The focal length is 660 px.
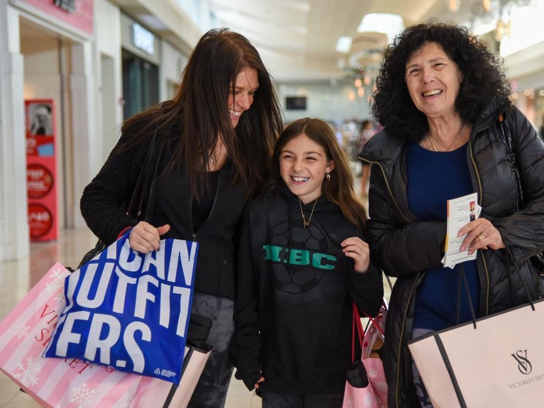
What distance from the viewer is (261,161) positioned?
227 centimetres

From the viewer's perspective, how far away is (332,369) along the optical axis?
2.15 metres

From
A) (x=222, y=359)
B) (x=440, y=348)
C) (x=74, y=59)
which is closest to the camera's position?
(x=440, y=348)

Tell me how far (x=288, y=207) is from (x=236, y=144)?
27 cm

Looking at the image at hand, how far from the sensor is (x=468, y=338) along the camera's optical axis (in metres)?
1.75

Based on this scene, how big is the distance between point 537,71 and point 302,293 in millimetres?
22926

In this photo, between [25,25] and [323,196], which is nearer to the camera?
[323,196]

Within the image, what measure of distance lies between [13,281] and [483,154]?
5752 mm

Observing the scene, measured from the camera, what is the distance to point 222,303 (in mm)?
2037

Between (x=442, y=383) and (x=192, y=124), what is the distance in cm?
103

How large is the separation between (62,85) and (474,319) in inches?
400

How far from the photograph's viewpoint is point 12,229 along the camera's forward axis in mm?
7911

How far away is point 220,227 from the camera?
2049 millimetres

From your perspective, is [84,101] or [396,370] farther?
[84,101]

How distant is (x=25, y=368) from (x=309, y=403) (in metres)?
0.87

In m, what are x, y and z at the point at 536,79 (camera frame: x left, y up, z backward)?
(-9.58, 4.49, -23.56)

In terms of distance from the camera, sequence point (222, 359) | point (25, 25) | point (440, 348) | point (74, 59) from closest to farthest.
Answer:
point (440, 348) → point (222, 359) → point (25, 25) → point (74, 59)

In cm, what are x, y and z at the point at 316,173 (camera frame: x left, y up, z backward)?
(-15, 10, -222)

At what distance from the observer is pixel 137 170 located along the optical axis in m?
2.03

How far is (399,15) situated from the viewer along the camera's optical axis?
71.7 ft

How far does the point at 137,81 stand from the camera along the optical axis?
52.7ft

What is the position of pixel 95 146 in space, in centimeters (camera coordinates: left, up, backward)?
(296, 96, -1129)
